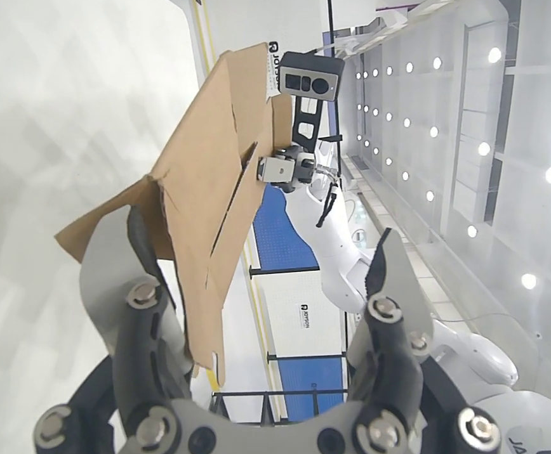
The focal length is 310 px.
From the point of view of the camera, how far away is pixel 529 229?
389.9cm

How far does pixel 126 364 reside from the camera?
70mm

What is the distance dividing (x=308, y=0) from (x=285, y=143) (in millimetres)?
2891

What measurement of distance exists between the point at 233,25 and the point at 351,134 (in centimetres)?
510.7

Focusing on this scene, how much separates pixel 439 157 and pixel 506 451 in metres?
5.995

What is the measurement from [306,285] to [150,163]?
11.465 feet

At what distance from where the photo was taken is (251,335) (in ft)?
11.482

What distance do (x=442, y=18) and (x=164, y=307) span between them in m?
6.523

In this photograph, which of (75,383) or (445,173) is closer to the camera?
(75,383)

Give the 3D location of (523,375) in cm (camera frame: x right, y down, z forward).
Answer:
(333.5, 199.8, 392.7)

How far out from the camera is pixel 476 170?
469.3 cm

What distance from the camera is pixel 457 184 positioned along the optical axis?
5.140 m

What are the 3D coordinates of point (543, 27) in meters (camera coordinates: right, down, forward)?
(3.122, -2.327, 3.337)

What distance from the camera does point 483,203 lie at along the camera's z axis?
4.688 meters

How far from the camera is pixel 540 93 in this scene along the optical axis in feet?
11.595

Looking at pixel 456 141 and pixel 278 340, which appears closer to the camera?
pixel 278 340

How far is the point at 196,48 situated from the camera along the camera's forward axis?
2534 millimetres

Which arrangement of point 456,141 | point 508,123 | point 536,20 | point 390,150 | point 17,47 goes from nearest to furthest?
point 17,47 < point 536,20 < point 508,123 < point 456,141 < point 390,150

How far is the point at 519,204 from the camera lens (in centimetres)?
400.6

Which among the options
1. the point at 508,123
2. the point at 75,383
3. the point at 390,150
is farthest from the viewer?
the point at 390,150

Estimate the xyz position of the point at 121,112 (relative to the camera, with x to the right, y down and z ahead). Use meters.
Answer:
(-0.175, -0.130, 0.339)

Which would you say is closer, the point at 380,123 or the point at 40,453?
the point at 40,453

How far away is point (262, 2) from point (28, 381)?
3132 mm
